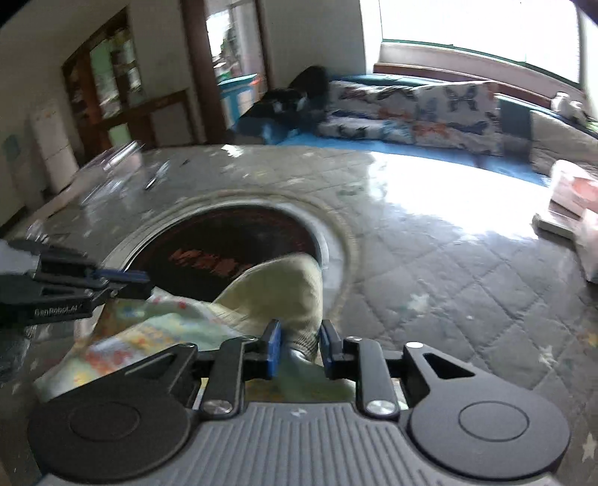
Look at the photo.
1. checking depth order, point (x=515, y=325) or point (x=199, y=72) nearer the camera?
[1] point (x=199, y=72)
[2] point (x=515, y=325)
2
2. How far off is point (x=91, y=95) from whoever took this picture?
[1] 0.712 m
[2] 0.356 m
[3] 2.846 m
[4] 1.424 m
3
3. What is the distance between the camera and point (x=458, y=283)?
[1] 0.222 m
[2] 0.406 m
1
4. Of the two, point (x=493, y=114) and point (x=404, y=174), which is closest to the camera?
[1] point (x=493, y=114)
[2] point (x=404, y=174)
2
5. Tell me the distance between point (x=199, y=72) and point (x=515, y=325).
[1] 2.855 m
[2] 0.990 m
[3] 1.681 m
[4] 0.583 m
1
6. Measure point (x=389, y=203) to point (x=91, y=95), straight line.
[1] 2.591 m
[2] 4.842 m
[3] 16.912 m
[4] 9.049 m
2
